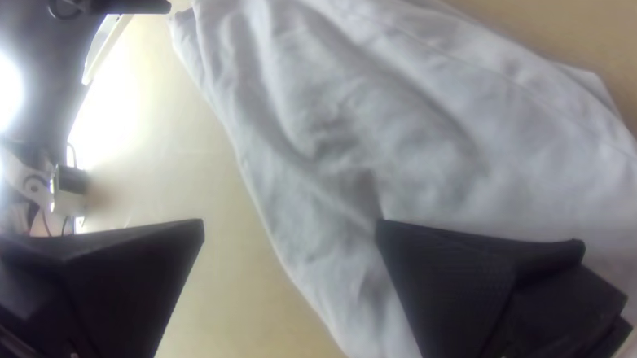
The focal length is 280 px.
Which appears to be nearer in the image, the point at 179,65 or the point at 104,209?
the point at 179,65

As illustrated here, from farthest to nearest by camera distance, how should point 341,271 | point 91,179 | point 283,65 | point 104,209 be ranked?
point 91,179, point 104,209, point 283,65, point 341,271

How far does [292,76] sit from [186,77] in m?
0.161

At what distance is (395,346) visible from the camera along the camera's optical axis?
0.121 metres

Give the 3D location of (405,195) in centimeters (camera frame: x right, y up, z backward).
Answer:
(4.2, -0.9, -13.2)

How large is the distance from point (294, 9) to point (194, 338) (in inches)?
10.14

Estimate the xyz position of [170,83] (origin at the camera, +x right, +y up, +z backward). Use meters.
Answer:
(-0.158, 0.102, -0.258)

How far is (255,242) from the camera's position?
0.173m

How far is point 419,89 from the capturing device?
13.7 centimetres

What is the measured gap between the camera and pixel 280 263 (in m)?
0.160

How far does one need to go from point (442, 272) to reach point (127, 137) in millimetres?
356

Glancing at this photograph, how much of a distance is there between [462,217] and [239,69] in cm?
15.1

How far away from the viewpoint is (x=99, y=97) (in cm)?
38.7

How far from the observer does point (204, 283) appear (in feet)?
0.623

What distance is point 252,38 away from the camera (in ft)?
0.540

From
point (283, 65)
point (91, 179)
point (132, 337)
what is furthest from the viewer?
point (91, 179)

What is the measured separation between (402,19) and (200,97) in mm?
179

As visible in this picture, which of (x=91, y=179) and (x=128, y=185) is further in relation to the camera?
(x=91, y=179)

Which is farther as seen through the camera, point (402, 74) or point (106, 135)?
point (106, 135)

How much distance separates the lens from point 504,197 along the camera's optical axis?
0.115 meters

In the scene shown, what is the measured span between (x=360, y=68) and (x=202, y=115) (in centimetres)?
14.2

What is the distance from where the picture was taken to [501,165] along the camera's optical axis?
11.7cm

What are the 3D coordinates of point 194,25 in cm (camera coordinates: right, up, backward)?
(-10.8, 13.5, -20.2)
